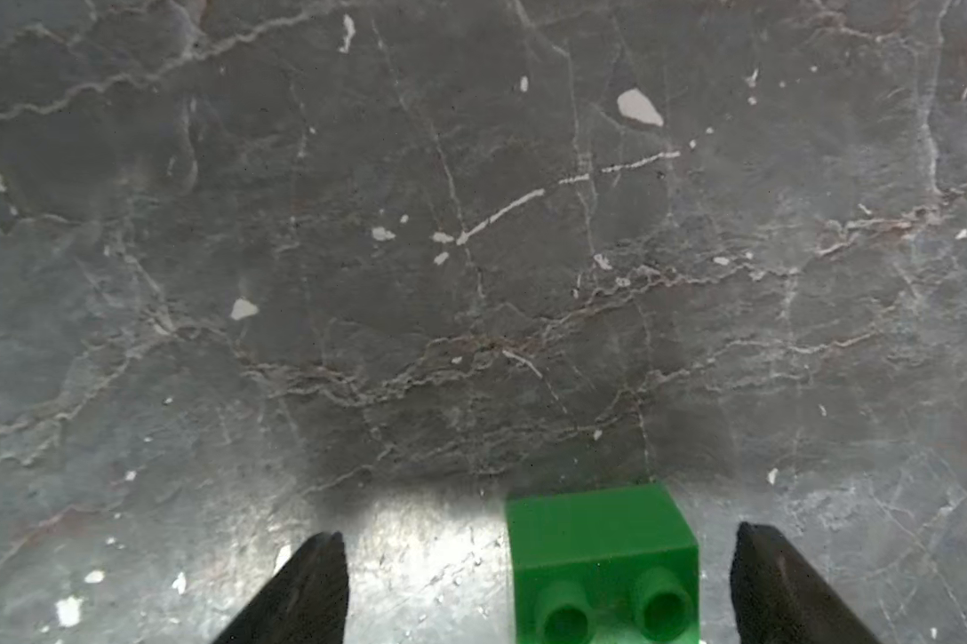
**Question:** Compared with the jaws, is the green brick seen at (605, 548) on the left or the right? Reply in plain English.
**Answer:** From what I can see, right.

